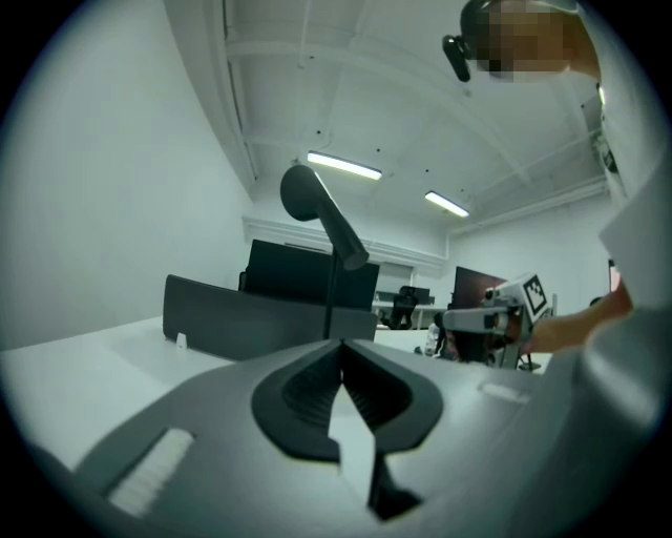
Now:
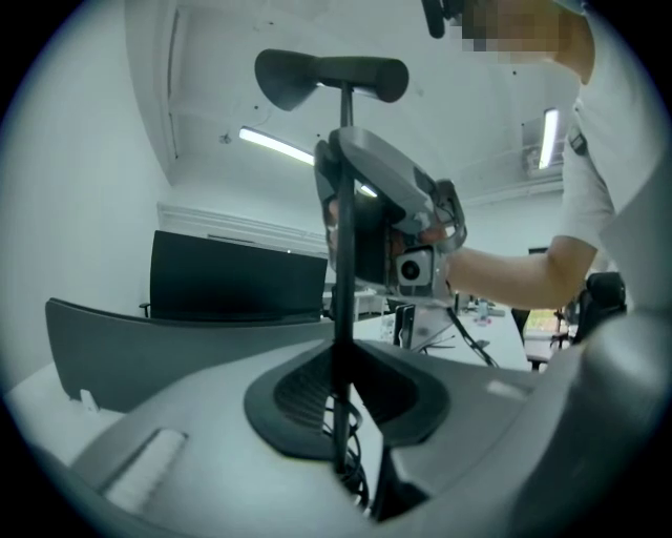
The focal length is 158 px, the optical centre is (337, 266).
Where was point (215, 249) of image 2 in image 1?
[294, 255]
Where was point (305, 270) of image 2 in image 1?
[359, 274]
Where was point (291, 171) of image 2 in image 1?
[356, 187]
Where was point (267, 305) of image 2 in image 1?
[327, 298]
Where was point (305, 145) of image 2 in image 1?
[366, 162]
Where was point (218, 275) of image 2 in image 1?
[295, 273]
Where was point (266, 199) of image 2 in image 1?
hidden
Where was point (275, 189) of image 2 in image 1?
[343, 203]
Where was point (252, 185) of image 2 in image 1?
hidden
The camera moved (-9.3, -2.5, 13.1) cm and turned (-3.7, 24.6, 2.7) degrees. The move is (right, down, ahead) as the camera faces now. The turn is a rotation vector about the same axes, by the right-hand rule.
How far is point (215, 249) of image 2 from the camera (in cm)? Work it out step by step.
Same point in image 1: (294, 255)
Lens distortion: too large to triangulate
Depth by eye ~ 40.6 cm
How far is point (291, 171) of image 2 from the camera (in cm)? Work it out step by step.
Same point in image 1: (356, 187)
Lens distortion: too large to triangulate
Depth by eye ~ 310.1 cm
